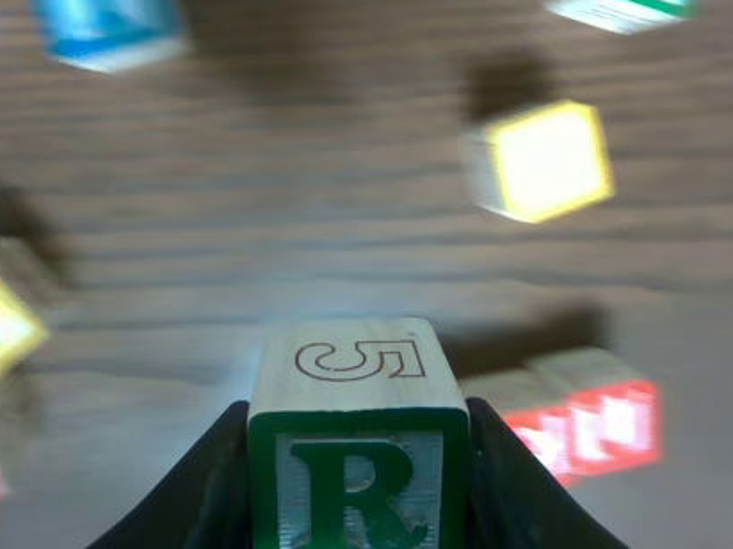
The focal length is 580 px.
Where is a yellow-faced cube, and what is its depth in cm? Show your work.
Position in the image: (539, 155)
Endpoints: (524, 111), (552, 217)
Apparent size = sqrt((552 - 524)^2 + (217 - 111)^2) = 110 px
Physical size: about 3.4 cm
Depth = focal length * physical size / apparent size = 580 * 3.4 / 110 = 17.9 cm
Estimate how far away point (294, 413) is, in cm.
7.6
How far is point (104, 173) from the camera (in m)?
0.186
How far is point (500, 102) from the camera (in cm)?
20.1
